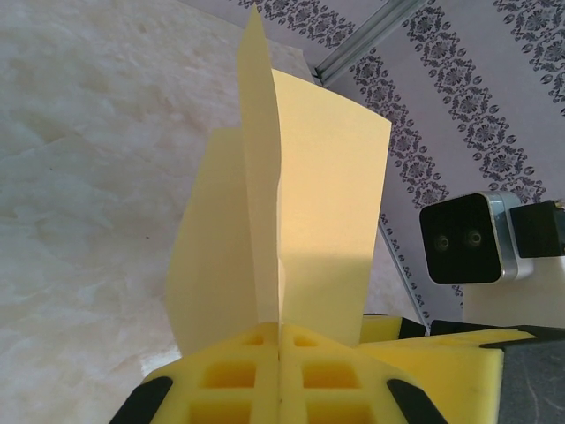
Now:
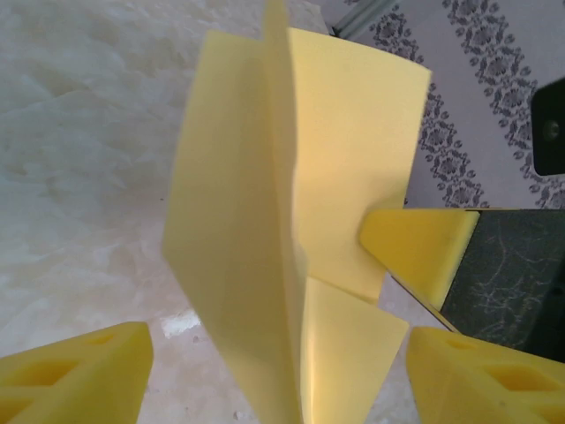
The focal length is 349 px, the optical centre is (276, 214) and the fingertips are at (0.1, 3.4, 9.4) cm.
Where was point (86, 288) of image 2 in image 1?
[71, 326]
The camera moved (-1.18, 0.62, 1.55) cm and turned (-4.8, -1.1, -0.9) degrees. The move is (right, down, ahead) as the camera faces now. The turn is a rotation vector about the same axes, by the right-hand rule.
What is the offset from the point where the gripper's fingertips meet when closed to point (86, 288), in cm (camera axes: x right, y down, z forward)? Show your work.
Match in image 1: (71, 326)
Lens distortion: small
Corrected for the turn = (71, 326) rotated by (4.8, 1.1, 0.9) degrees = (83, 290)
Disparity in x = 83 - 86 = -3 px, too small to triangulate
Estimated depth ≈ 24.9 cm
Right of the camera = (x - centre x) × depth / focal length = (86 - 276) × 24.9 / 349 = -13.6 cm
Down from the camera = (y - centre y) × depth / focal length = (288 - 214) × 24.9 / 349 = 5.3 cm
Offset = (right, down, depth) - fingertips = (-13.6, 5.3, 24.9) - (0.1, 3.4, 9.4) = (-13.7, 1.9, 15.5) cm
Between the fingers? no
